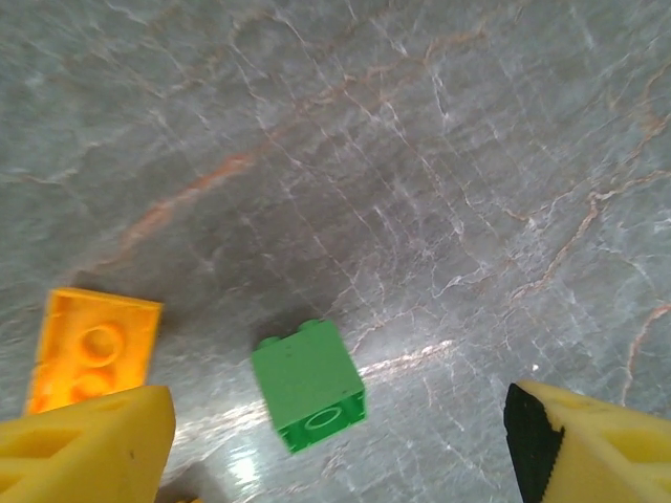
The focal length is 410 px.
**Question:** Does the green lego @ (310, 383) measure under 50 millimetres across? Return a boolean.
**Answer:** True

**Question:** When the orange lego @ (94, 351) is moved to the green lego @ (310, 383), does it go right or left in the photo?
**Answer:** right

